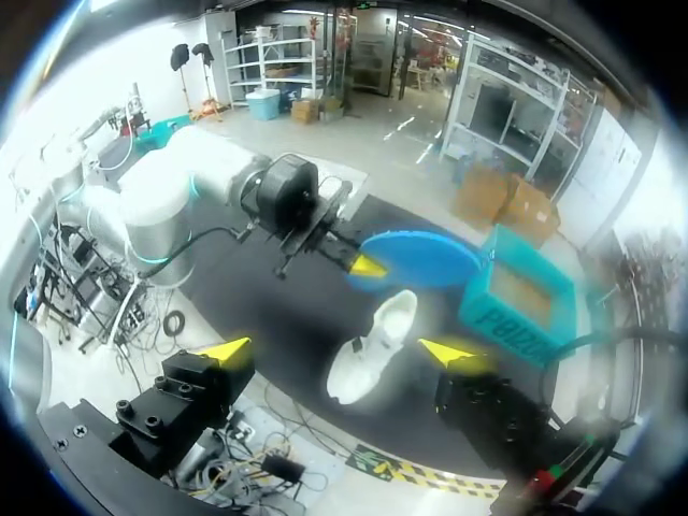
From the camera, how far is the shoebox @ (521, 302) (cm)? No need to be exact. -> 57 cm
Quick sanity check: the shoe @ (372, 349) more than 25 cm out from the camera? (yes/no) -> Yes
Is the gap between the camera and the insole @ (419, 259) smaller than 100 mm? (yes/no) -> No
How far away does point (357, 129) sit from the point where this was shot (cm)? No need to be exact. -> 297 cm
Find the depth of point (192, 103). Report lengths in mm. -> 3060 mm
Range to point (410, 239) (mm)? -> 172 mm
